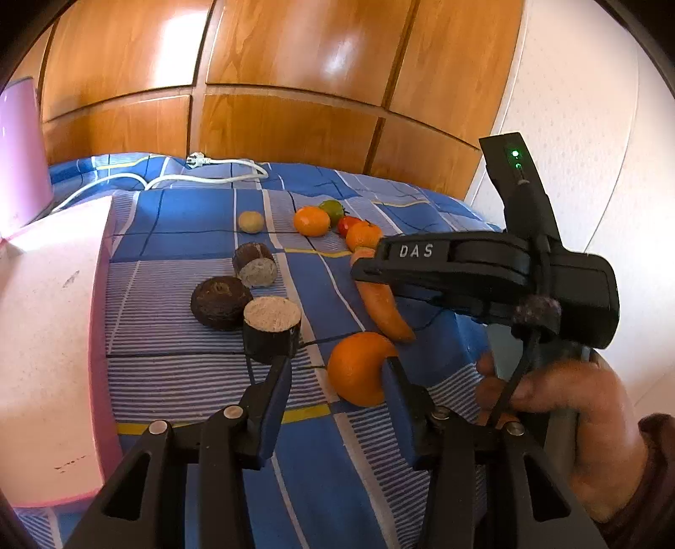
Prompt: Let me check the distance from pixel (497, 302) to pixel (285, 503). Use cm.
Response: 13.5 cm or so.

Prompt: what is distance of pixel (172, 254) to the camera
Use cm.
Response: 20.0 cm from the camera.

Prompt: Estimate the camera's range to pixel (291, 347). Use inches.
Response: The camera is 5.7 in from pixel (291, 347).

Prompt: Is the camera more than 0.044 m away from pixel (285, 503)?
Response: yep

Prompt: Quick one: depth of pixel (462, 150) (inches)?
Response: That's 23.2 in.

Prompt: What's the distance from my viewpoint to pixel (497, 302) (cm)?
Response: It's 10.7 cm away.

